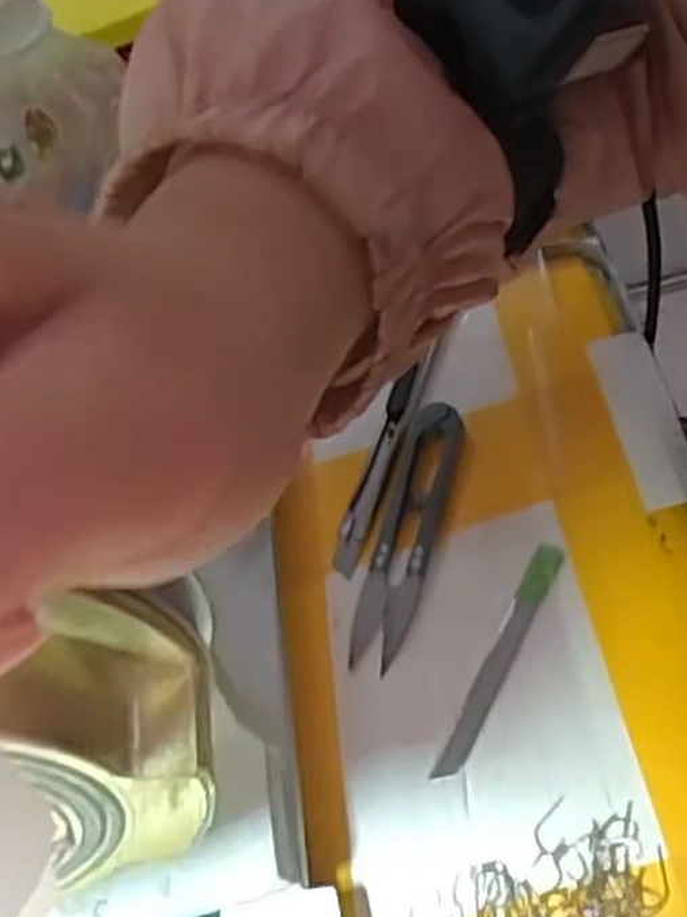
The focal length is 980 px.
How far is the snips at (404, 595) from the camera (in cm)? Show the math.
Edges: (456, 409), (380, 674)
Actual size parallel to the image plane ≈ 9.9 cm
Size in the image = √((456 − 380)² + (674 − 409)²) = 276 px
Depth = focal length × actual size / size in the image = 980 × 9.9 / 276 = 35.2 cm
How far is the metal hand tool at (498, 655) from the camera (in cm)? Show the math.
Edges: (555, 545), (439, 779)
Actual size parallel to the image plane ≈ 8.5 cm
Size in the image = √((555 − 439)² + (779 − 545)²) = 261 px
Depth = focal length × actual size / size in the image = 980 × 8.5 / 261 = 31.9 cm
